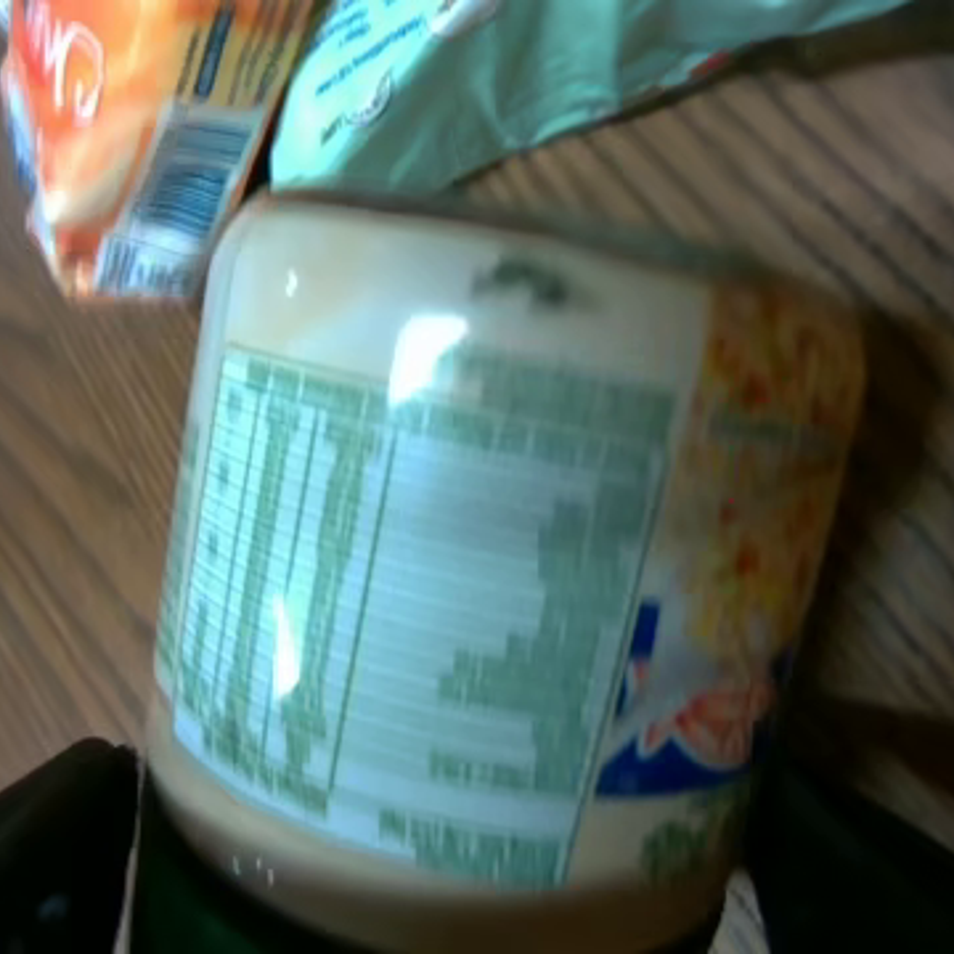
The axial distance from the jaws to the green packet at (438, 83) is 44 mm.
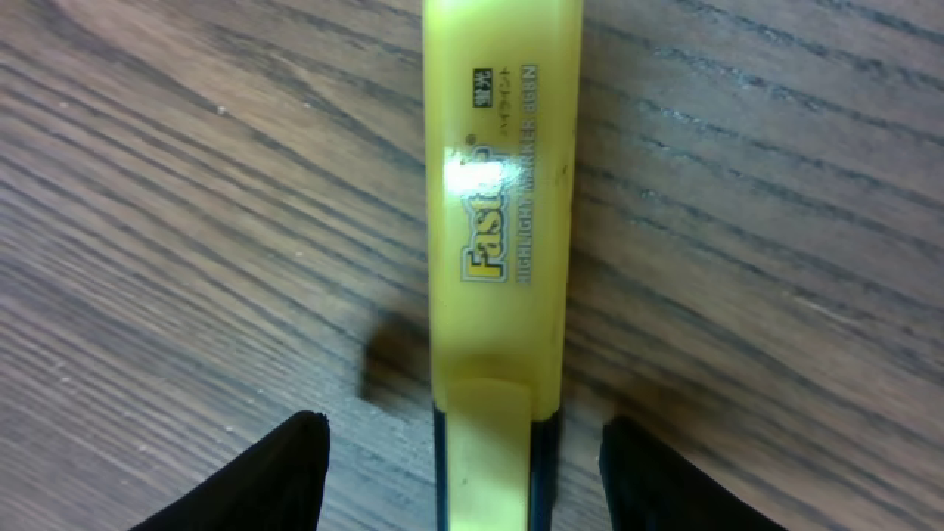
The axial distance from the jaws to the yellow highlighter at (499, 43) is 6 mm.
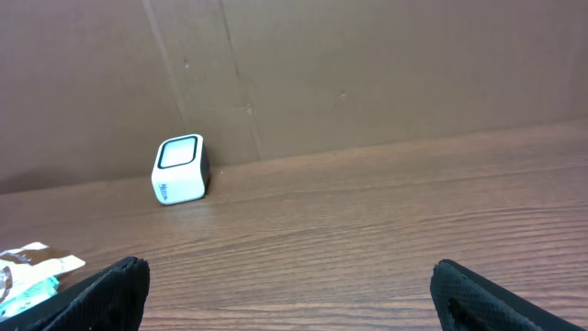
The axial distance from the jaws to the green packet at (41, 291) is 173 mm.
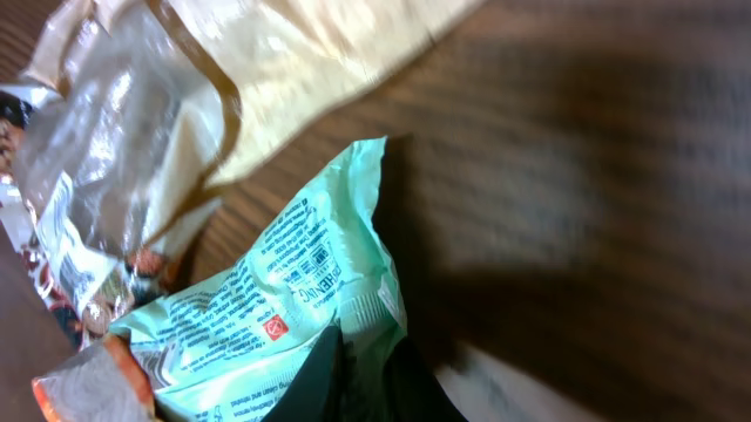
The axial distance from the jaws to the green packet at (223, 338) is 13 mm.
